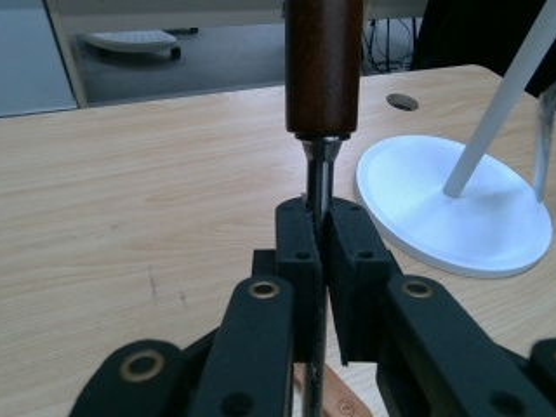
Operator: depth from camera for the point at (4, 65)
No need to be exact. Write numbers in words.
Robot: one thousand one hundred eighty-one millimetres
Operator: depth from camera for the point at (473, 219)
No need to be exact. Write numbers in words.
Robot: three hundred eighty-four millimetres
Operator: depth from camera for the point at (442, 277)
No need to be exact. Write numbers in words.
Robot: three hundred forty-one millimetres
Operator: depth from camera for the point at (303, 231)
No need to be exact. Write numbers in words.
Robot: eighty-seven millimetres
Operator: depth from camera for the point at (291, 244)
No need to be exact. Write numbers in words.
Robot: eighty-two millimetres
Operator: depth from camera for the point at (63, 195)
No need to be exact. Write numbers in words.
Robot: three hundred sixty-four millimetres
Operator: Tell me the distance between the camera and the point at (99, 228). No need to be exact. Write numbers in words.
Robot: three hundred forty millimetres
Operator: How long would a straight line from the point at (63, 195) to the point at (291, 244) be? No need to be exact. Write numbers in words.
Robot: three hundred fifty-two millimetres
